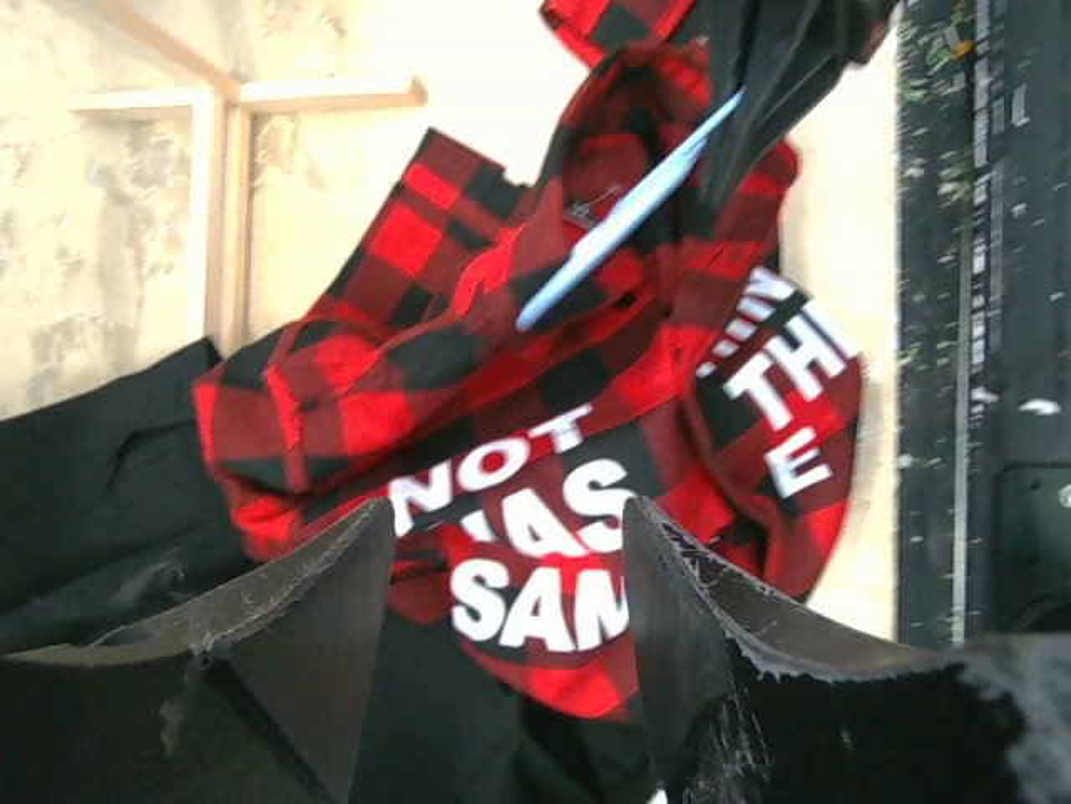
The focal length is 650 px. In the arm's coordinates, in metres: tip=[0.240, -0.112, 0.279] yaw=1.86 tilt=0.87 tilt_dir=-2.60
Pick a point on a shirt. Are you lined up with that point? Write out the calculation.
Shirt: pixel (686, 381)
Going straight down, the gripper lands at: (611, 466)
Gap right in the image ≈ 0.031 m
Gap up in the image ≈ 0.037 m
Image right, in the arm's axes = (cos(yaw), sin(yaw)) = (cos(1.86), sin(1.86)) = (-0.285, 0.958)
Image up, in the arm's axes = (-sin(yaw), cos(yaw)) = (-0.958, -0.285)
Move = gap right * image right + gap up * image up = 0.031 * (-0.285, 0.958) + 0.037 * (-0.958, -0.285) = (-0.044, 0.019) m
New position = tip + move = (0.240, -0.112) + (-0.044, 0.019) = (0.196, -0.093) m
Distance to move = sqrt((-0.044)^2 + 0.019^2) = 0.048 m
Lined up (within 0.02 m)? 0.048 >= 0.02, so no
